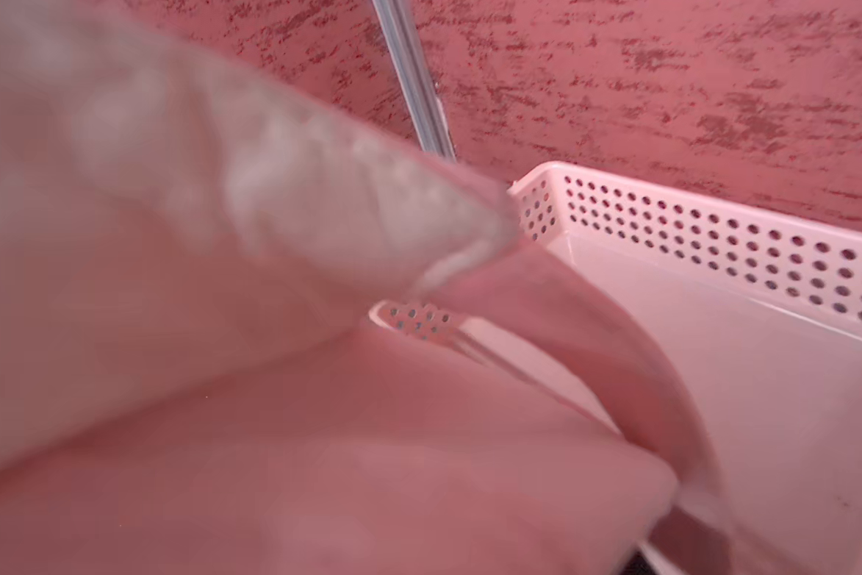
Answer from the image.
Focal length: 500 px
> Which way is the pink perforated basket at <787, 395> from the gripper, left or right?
right
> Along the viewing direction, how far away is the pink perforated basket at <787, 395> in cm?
34.3
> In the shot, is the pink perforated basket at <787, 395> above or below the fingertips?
above
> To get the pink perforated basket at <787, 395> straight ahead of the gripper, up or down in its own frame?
down
